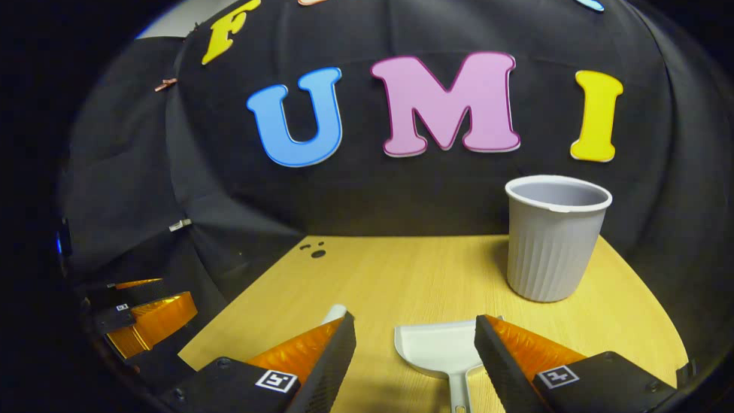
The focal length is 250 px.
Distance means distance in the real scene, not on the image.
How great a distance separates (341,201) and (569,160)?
550mm

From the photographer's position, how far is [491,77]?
344 mm

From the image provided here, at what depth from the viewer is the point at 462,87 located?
374 millimetres

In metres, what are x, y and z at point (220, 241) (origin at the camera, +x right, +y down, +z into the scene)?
(-0.573, 0.140, 0.796)

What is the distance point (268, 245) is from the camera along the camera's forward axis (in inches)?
31.58

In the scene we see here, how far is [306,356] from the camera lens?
0.276 ft

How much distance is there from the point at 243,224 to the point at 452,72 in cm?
79.2

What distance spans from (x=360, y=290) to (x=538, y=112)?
571mm

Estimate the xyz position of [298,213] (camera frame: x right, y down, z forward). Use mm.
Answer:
(-200, 20, 678)

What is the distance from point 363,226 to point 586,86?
2.166ft

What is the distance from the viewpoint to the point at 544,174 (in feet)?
1.314

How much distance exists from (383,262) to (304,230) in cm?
26.5

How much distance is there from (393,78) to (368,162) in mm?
215

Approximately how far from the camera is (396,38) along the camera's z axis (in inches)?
14.35

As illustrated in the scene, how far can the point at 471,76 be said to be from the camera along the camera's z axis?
356 millimetres

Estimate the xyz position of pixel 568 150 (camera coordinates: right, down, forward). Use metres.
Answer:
(0.404, -0.141, 0.354)

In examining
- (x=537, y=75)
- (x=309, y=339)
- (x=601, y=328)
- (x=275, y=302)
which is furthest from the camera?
(x=275, y=302)

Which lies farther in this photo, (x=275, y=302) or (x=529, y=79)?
(x=275, y=302)

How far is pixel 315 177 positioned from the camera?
0.593 meters

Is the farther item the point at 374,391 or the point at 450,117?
the point at 450,117

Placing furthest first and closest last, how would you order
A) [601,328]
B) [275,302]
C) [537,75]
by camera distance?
[275,302] → [537,75] → [601,328]

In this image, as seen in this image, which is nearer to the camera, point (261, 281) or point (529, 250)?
point (529, 250)

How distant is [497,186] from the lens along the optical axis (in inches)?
17.75
